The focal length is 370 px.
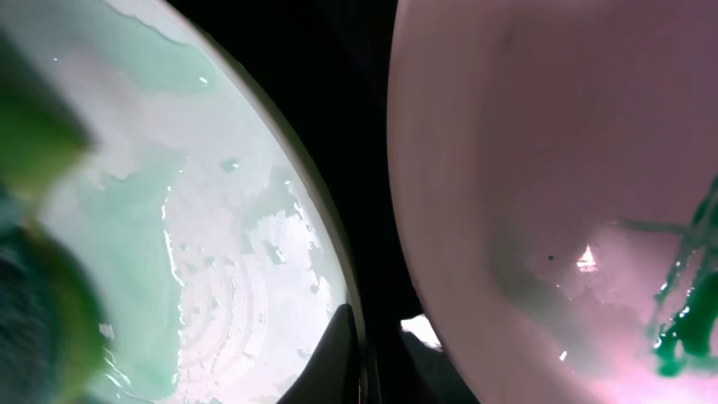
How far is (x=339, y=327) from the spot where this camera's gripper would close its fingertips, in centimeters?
1.7

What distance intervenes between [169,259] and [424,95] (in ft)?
0.291

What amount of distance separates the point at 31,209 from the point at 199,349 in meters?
0.070

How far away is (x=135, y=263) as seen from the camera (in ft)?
0.375

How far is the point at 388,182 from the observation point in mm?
82

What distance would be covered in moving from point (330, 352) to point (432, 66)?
0.057m

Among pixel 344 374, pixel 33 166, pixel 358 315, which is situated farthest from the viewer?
pixel 33 166

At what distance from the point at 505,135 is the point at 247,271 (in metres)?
0.075

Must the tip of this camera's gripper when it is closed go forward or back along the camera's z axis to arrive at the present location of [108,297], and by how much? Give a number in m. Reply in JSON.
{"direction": "forward", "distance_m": 0.030}

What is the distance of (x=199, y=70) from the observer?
8.4cm

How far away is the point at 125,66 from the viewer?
0.291ft

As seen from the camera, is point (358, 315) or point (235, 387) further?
point (235, 387)

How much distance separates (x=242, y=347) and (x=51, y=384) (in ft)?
0.306

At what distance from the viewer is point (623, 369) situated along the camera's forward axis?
0.080m

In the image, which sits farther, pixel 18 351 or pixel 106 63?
pixel 18 351

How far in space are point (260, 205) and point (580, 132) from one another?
7.2 cm

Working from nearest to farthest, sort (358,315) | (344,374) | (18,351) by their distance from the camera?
(344,374) < (358,315) < (18,351)

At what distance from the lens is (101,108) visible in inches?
3.77

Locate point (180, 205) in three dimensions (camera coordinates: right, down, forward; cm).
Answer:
(-4.9, 0.2, 10.1)

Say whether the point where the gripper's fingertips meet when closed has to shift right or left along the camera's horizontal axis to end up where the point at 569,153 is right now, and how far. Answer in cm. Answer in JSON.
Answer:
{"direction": "right", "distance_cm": 3.9}

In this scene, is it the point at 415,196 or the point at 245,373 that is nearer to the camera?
the point at 415,196

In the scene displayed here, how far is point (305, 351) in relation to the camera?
10.6cm

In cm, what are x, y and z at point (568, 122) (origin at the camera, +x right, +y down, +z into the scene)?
(3.8, -1.4, 6.4)

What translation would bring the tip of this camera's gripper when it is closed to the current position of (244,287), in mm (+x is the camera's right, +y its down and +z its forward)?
(-32, -10, 10)

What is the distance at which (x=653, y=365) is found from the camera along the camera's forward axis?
0.252 ft

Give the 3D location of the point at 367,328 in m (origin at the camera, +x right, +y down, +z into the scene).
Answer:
(0.003, 0.028, 0.079)

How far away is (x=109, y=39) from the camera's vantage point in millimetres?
87
